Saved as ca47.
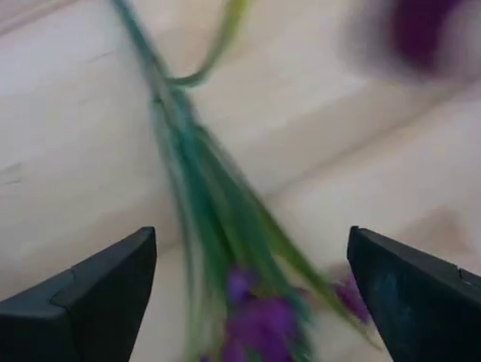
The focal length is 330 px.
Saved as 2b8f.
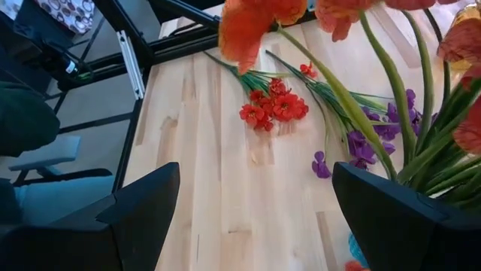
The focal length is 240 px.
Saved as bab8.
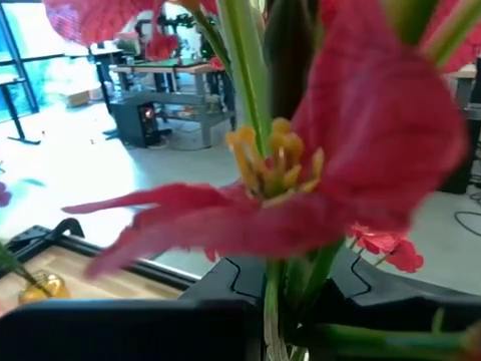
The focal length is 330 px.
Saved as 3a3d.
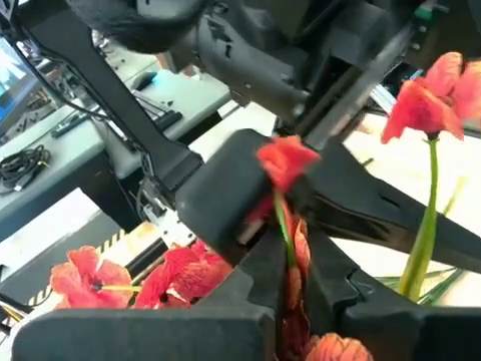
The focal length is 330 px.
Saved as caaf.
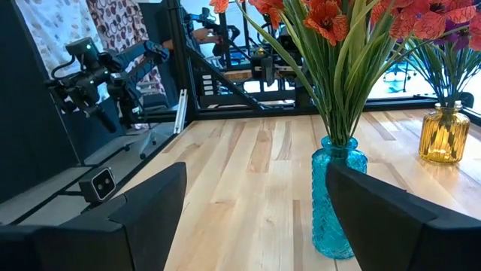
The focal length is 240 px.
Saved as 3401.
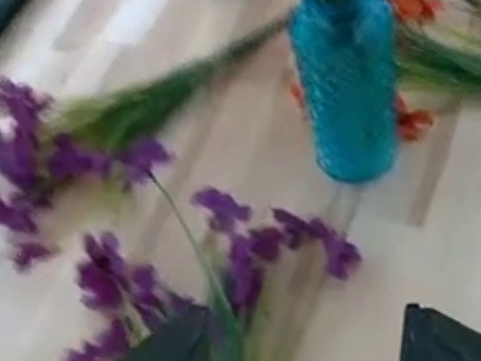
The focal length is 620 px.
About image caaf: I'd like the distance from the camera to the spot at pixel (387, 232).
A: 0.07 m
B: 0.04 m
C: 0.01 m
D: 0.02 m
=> A: 0.07 m
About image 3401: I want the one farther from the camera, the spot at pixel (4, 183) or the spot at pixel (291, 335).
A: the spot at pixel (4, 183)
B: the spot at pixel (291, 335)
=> A: the spot at pixel (4, 183)
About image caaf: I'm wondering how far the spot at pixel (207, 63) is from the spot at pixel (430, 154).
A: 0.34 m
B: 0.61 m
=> B: 0.61 m
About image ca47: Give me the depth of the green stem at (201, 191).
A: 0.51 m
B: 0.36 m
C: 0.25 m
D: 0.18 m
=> D: 0.18 m
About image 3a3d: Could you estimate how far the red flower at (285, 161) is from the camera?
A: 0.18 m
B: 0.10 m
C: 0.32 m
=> B: 0.10 m
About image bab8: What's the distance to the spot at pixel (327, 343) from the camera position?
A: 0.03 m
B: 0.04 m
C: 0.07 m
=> C: 0.07 m
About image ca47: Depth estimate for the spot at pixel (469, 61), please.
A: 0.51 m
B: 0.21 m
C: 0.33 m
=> B: 0.21 m
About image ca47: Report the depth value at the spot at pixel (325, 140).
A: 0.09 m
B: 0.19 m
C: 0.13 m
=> B: 0.19 m
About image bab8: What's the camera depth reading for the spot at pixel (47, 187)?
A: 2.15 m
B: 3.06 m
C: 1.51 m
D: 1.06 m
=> B: 3.06 m
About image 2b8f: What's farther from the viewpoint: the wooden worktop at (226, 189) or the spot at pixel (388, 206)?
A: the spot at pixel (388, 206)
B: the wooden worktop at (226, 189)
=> B: the wooden worktop at (226, 189)
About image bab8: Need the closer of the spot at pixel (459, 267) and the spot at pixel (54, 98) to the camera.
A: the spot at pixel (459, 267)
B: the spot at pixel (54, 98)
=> A: the spot at pixel (459, 267)
